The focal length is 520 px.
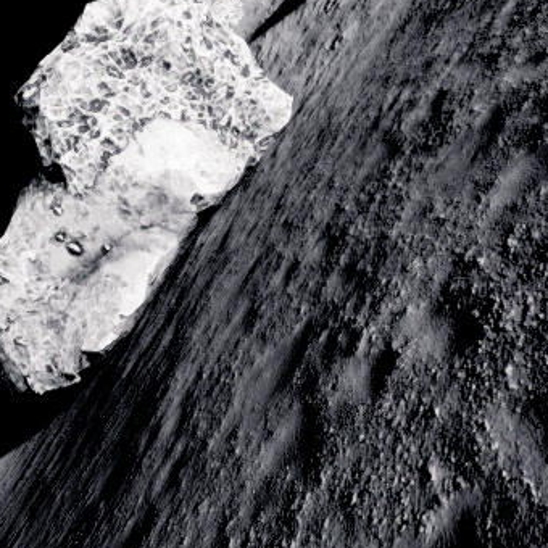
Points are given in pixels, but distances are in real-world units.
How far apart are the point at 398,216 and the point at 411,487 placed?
4.23m

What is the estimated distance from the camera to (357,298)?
282 inches

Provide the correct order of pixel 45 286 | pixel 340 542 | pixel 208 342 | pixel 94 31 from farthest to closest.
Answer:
pixel 45 286
pixel 94 31
pixel 208 342
pixel 340 542

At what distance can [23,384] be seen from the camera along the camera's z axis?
17.6 m

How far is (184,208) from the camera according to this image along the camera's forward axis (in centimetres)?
1525

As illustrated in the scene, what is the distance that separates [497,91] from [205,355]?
6998 mm

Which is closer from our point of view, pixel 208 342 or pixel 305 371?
pixel 305 371

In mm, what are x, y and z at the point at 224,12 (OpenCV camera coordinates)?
(-3876, -20470, 38501)

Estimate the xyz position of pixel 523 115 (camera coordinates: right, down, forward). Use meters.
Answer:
(3.26, -2.12, 6.87)

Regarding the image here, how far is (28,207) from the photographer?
1601 centimetres

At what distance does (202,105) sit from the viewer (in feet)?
51.2

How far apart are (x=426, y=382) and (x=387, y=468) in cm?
88

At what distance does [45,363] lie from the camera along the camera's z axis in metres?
16.8

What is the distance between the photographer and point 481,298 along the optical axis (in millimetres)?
5298

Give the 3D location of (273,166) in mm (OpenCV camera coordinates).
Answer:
(-60, -3394, 15906)

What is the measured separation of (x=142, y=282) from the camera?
51.3ft

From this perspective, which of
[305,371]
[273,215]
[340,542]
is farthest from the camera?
[273,215]

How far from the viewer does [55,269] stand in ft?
53.5

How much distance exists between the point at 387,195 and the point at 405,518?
17.5ft

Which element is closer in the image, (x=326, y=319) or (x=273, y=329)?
(x=326, y=319)

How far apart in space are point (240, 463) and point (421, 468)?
116 inches

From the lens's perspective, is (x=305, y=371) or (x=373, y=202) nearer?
(x=305, y=371)

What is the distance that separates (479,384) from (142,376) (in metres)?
10.2
